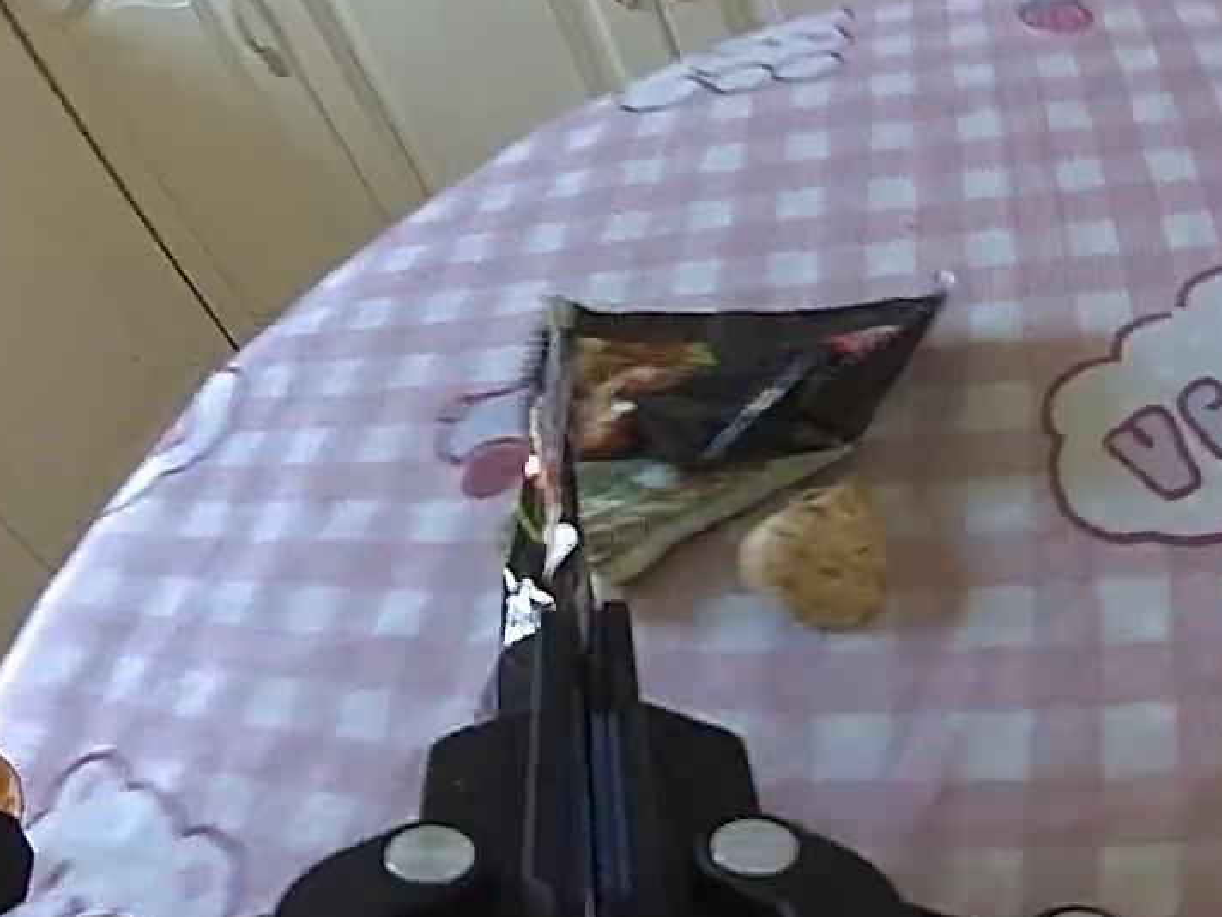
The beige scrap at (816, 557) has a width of 27 millimetres.
